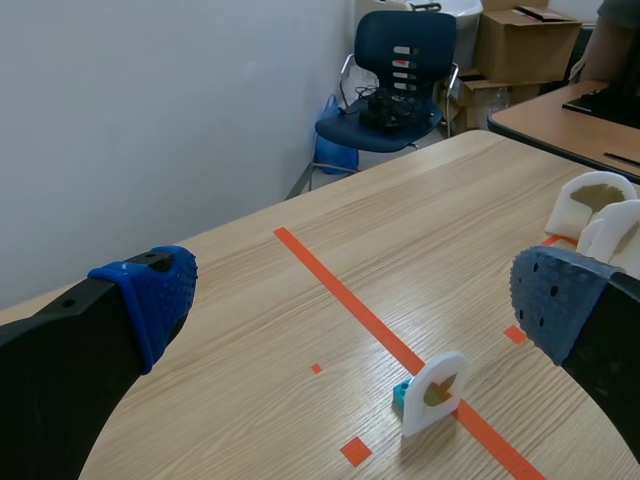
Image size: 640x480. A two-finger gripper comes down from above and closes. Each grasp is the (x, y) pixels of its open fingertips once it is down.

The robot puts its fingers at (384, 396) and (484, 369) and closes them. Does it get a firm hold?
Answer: Yes

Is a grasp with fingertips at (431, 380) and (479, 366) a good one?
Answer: No

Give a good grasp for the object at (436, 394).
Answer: [[389, 403], [479, 365]]

